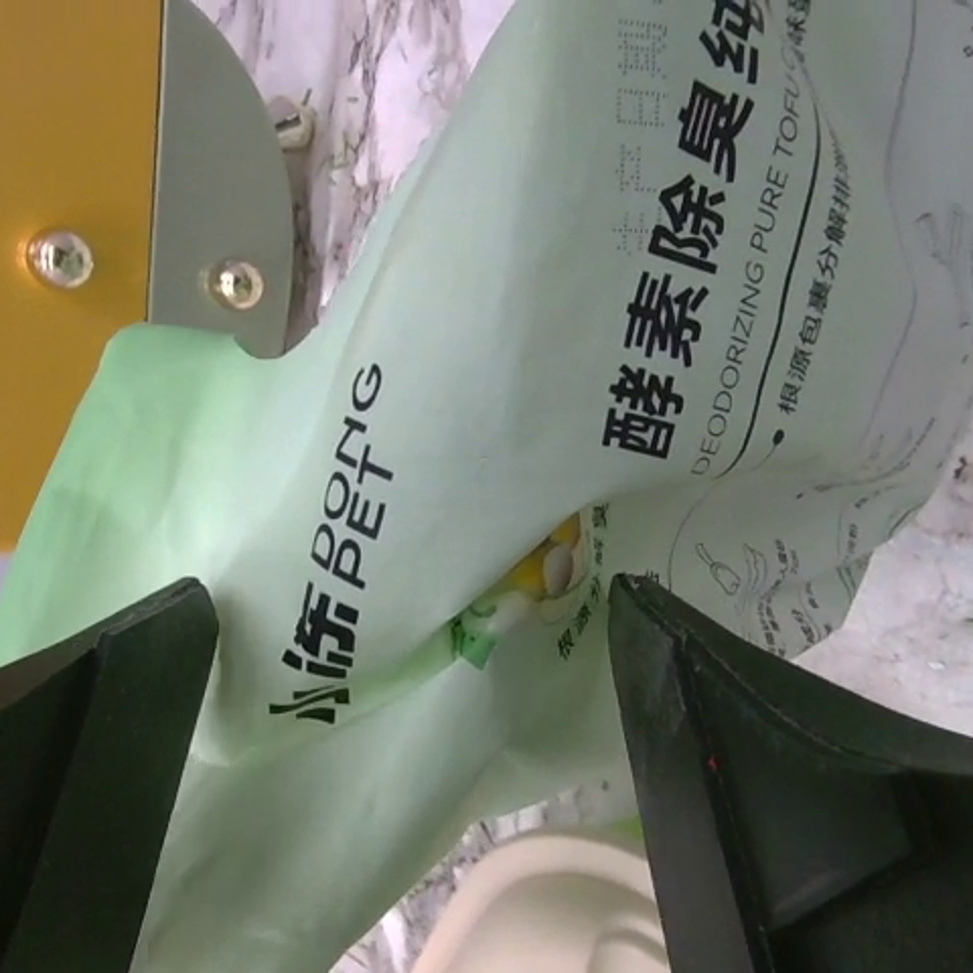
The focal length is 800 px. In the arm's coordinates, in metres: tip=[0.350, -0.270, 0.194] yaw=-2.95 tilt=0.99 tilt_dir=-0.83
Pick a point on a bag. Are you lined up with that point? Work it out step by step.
Bag: pixel (667, 323)
Going straight down, the gripper lands at: (408, 595)
Gap right in the picture ≈ 0.049 m
Gap up in the picture ≈ 0.047 m
Picture right, in the arm's axes = (cos(yaw), sin(yaw)) = (cos(-2.95), sin(-2.95)) = (-0.982, -0.190)
Picture up, in the arm's axes = (-sin(yaw), cos(yaw)) = (0.190, -0.982)
Move = gap right × picture right + gap up × picture up = 0.049 × (-0.982, -0.190) + 0.047 × (0.190, -0.982) = (-0.039, -0.055) m
New position = tip + move = (0.350, -0.270) + (-0.039, -0.055) = (0.311, -0.325) m
Length of the move = √((-0.039)² + (-0.055)²) = 0.067 m
Lined up (within 0.02 m)? 0.067 ≥ 0.02, so no
